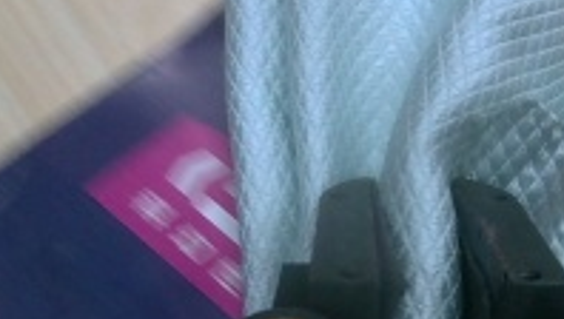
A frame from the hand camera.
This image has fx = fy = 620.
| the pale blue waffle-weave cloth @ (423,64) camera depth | 9.6 centimeters |
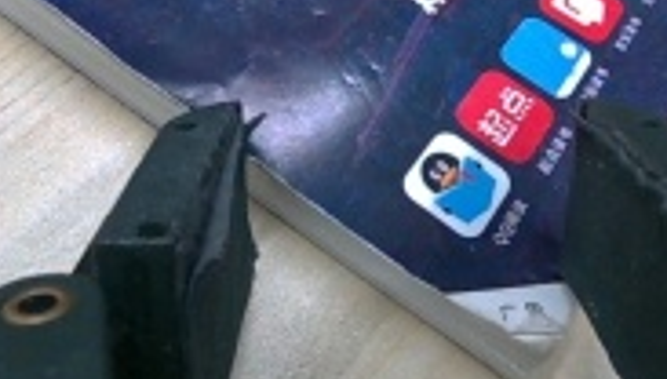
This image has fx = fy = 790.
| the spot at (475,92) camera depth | 11.8 centimeters |
